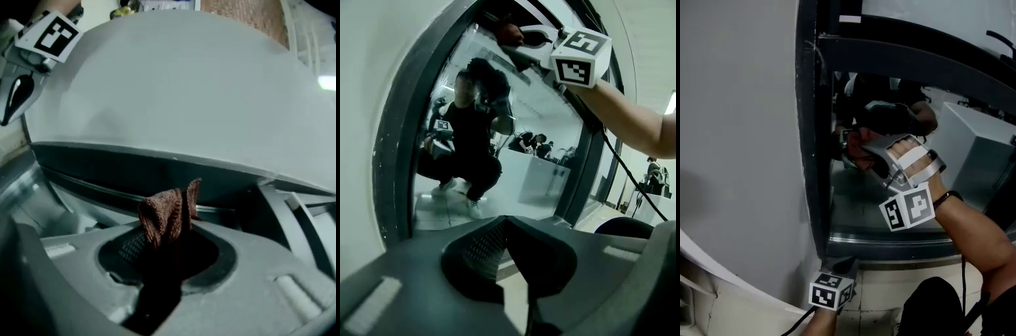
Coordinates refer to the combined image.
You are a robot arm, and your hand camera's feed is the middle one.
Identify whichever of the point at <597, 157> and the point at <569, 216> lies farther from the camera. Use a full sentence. Ranking the point at <597, 157> and the point at <569, 216> by depth, the farther comes out as the point at <569, 216>.
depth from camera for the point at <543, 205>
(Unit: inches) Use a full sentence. In this image, the depth of the point at <543, 205> is roughly 54.5 in.
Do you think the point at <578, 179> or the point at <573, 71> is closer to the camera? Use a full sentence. When the point at <578, 179> and the point at <573, 71> are compared by distance to the camera, the closer is the point at <573, 71>.
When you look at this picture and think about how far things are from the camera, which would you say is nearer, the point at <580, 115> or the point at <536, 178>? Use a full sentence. Checking the point at <580, 115> against the point at <536, 178>, the one with less depth is the point at <580, 115>.
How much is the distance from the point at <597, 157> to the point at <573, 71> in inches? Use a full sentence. Taking depth into account, the point at <597, 157> and the point at <573, 71> are 29.2 in apart.
